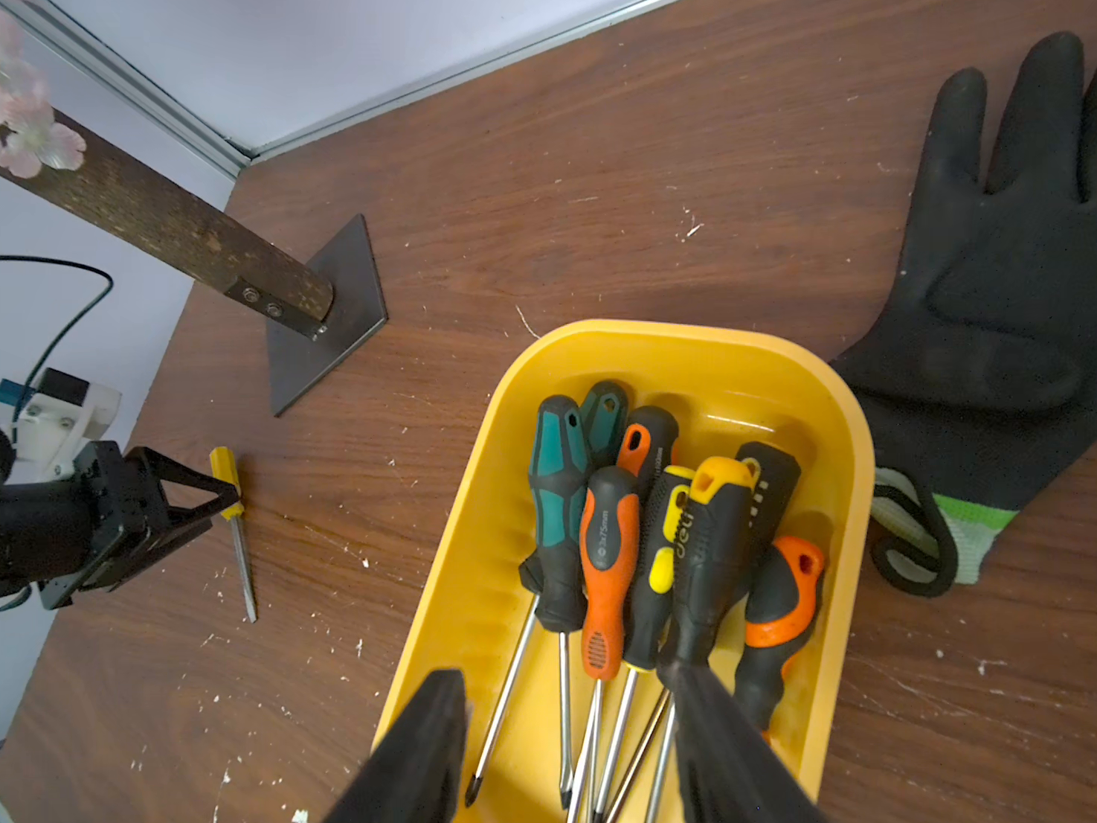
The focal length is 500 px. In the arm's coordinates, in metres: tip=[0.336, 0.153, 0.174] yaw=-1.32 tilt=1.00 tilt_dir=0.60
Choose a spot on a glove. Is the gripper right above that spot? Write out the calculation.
Glove: at (997, 363)
Spot straight below the gripper: (734, 686)
Error right in the picture ≈ 0.118 m
Error up in the picture ≈ 0.105 m
Picture right, in the arm's axes = (cos(yaw), sin(yaw)) = (cos(-1.32), sin(-1.32)) = (0.248, -0.969)
Picture up, in the arm's axes = (-sin(yaw), cos(yaw)) = (0.969, 0.248)
Move = error right × picture right + error up × picture up = 0.118 × (0.248, -0.969) + 0.105 × (0.969, 0.248) = (0.131, -0.088) m
New position = tip + move = (0.336, 0.153) + (0.131, -0.088) = (0.467, 0.065) m
Distance to move = √(0.131² + (-0.088)²) = 0.158 m
Lined up (within 0.02 m)? 0.158 ≥ 0.02, so no
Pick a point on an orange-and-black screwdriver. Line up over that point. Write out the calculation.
Orange-and-black screwdriver: at (785, 599)
Spot straight below the gripper: (734, 686)
Error right in the picture ≈ 0.028 m
Error up in the picture ≈ 0.030 m
Picture right, in the arm's axes = (cos(yaw), sin(yaw)) = (cos(-1.32), sin(-1.32)) = (0.248, -0.969)
Picture up, in the arm's axes = (-sin(yaw), cos(yaw)) = (0.969, 0.248)
Move = error right × picture right + error up × picture up = 0.028 × (0.248, -0.969) + 0.030 × (0.969, 0.248) = (0.036, -0.020) m
New position = tip + move = (0.336, 0.153) + (0.036, -0.020) = (0.372, 0.133) m
Distance to move = √(0.036² + (-0.020)²) = 0.041 m
Lined up before moving (within 0.02 m)? 0.041 ≥ 0.02, so no
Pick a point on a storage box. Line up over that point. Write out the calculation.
Storage box: at (740, 385)
Spot straight below the gripper: (734, 686)
Error right in the picture ≈ 0.028 m
Error up in the picture ≈ 0.113 m
Picture right, in the arm's axes = (cos(yaw), sin(yaw)) = (cos(-1.32), sin(-1.32)) = (0.248, -0.969)
Picture up, in the arm's axes = (-sin(yaw), cos(yaw)) = (0.969, 0.248)
Move = error right × picture right + error up × picture up = 0.028 × (0.248, -0.969) + 0.113 × (0.969, 0.248) = (0.116, 0.001) m
New position = tip + move = (0.336, 0.153) + (0.116, 0.001) = (0.452, 0.154) m
Distance to move = √(0.116² + 0.001²) = 0.116 m
Lined up before moving (within 0.02 m)? 0.116 ≥ 0.02, so no
